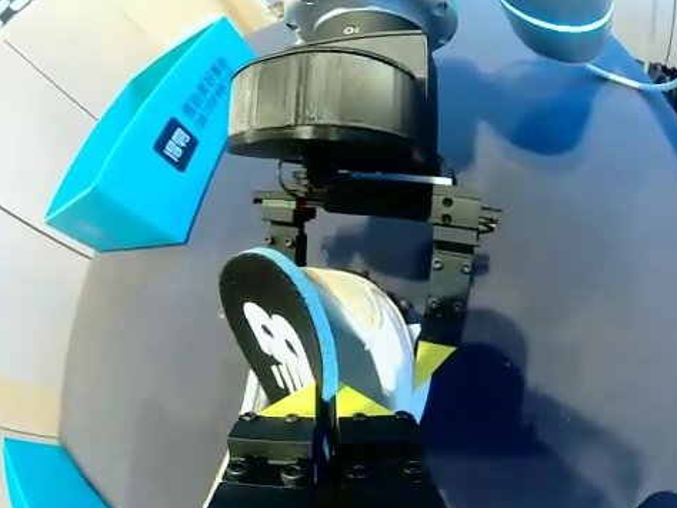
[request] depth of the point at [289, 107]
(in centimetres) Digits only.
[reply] 7.4
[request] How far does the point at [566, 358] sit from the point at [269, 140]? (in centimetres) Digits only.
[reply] 21.3
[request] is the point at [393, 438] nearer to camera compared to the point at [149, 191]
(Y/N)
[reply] Y.
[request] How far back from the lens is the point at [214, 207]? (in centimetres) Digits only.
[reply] 34.2
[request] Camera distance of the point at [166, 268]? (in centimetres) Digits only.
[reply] 33.2
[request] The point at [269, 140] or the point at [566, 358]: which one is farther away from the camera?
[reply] point at [566, 358]
